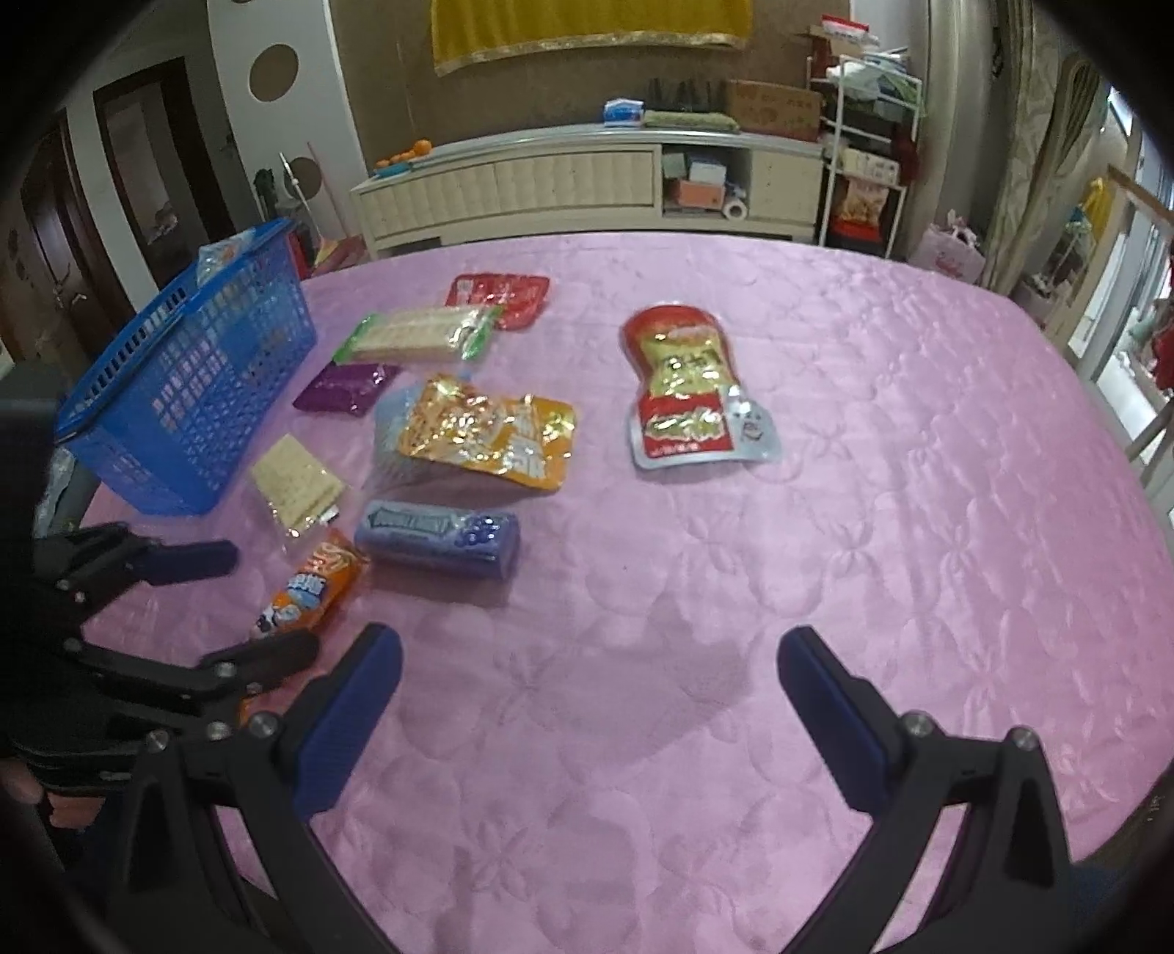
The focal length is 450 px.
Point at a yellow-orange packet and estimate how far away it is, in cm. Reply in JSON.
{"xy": [515, 439], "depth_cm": 22.7}
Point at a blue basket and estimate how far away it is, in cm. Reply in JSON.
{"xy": [218, 389], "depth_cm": 22.5}
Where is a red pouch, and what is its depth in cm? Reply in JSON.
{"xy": [519, 296], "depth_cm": 32.8}
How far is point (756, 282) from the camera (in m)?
0.341
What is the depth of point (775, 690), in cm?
15.3
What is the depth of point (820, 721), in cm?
8.0
